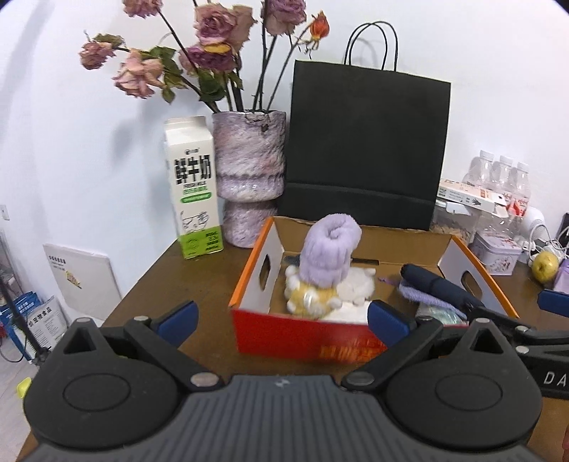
Which of the orange cardboard box at (265, 329) and the milk carton at (190, 159) is at the greater distance from the camera?
(A) the orange cardboard box
(B) the milk carton
-> B
Which of the black paper bag at (364, 151) and the fluffy lilac cloth at (333, 238) is at the greater distance from the camera?
(A) the fluffy lilac cloth
(B) the black paper bag
-> B
Jaw opening for the fluffy lilac cloth at (333, 238)?
(A) 5cm
(B) 3cm
-> A
Using depth, how far is the milk carton at (190, 159) from the fluffy lilac cloth at (333, 238)?
(A) 25cm
(B) 54cm
-> A
